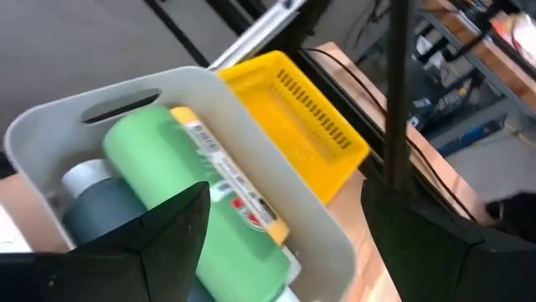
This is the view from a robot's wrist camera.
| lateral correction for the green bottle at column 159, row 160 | Left. |
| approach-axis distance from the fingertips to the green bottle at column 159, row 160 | 2.0 in. |
